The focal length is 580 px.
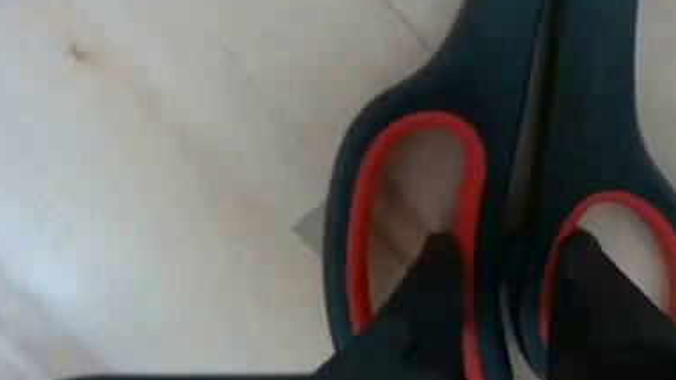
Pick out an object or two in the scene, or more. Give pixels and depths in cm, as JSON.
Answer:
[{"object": "scissors", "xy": [533, 141], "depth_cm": 9.2}]

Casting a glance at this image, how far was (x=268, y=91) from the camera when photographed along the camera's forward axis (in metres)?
0.097

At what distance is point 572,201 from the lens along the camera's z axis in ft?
0.296

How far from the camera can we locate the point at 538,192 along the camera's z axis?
0.091 m

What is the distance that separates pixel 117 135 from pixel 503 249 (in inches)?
2.72

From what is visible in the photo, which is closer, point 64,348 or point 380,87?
point 380,87

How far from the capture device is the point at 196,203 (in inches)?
4.18

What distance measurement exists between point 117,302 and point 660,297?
0.329 feet

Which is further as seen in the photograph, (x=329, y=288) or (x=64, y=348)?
(x=64, y=348)

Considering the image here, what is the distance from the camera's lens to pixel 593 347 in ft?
0.205

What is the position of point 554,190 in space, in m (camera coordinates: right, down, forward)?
(0.035, 0.000, 0.090)

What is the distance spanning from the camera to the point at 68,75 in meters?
0.103

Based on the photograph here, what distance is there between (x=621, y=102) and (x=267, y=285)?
6.9cm

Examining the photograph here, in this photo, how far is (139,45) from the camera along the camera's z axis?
100mm

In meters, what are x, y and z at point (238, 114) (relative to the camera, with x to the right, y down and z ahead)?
(-0.016, -0.013, 0.099)

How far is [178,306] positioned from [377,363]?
0.203ft

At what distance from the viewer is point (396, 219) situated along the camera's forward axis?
0.329ft

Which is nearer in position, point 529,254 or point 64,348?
point 529,254
